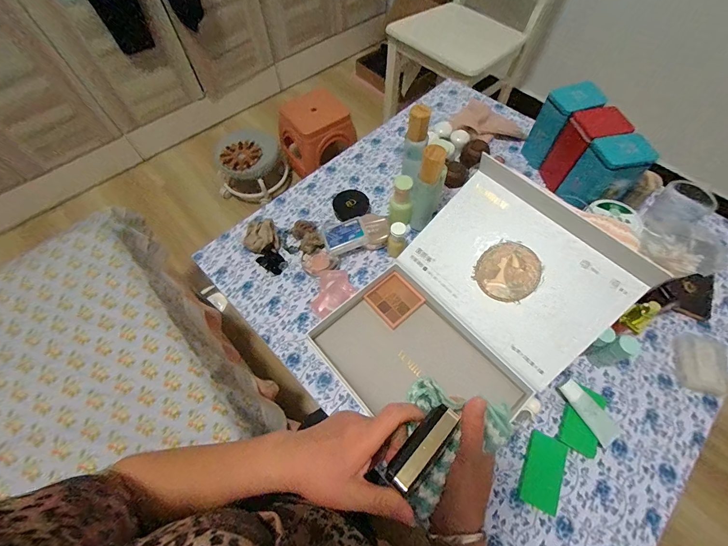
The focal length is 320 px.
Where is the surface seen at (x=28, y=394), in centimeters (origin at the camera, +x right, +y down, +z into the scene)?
(-54.9, 19.9, 52.2)

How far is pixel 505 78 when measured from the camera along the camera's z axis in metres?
1.42

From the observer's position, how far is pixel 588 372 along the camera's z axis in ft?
1.65

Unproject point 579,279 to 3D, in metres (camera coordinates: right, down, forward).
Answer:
(0.301, 0.009, 0.456)

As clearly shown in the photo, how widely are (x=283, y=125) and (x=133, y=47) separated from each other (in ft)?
1.84

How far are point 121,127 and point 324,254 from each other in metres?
1.26

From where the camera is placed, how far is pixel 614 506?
42.3 centimetres

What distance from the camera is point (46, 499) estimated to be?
0.21 meters

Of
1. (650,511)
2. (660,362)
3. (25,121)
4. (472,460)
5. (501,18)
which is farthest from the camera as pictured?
(501,18)

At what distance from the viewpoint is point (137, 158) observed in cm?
142.6

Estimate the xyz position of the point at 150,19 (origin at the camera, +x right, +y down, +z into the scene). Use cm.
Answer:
(-74.1, -87.6, 111.8)

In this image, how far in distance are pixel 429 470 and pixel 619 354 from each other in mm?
361

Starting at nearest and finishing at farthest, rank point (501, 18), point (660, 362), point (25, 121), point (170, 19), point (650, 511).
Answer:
point (650, 511)
point (660, 362)
point (25, 121)
point (170, 19)
point (501, 18)

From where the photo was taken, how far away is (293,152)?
53.74 inches

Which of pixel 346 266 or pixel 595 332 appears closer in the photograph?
pixel 595 332

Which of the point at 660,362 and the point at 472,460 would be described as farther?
the point at 660,362

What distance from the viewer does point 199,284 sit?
1409 mm

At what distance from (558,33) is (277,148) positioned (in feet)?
4.21

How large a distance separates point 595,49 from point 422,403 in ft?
6.06

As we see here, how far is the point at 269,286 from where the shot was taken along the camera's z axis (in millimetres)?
578

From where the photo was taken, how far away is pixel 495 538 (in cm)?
40.9

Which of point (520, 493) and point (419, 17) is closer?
point (520, 493)

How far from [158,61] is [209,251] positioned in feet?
3.64
